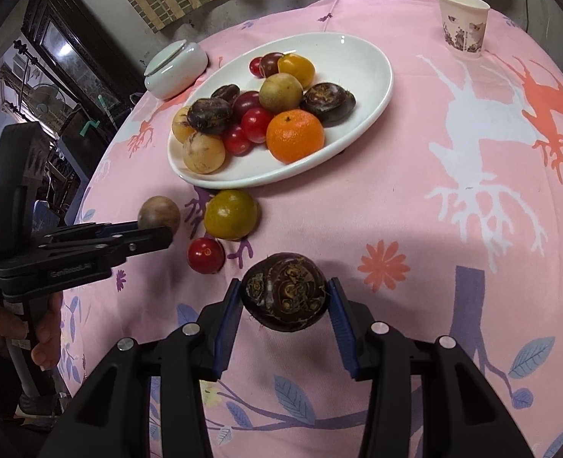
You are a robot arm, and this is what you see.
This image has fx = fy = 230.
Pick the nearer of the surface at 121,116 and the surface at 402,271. the surface at 402,271
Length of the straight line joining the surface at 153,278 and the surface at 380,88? approx. 286 mm
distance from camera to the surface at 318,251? approx. 160 mm
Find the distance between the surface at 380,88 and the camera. approx. 164 mm
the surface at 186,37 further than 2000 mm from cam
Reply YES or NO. NO
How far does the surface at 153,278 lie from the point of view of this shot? approx. 216 mm
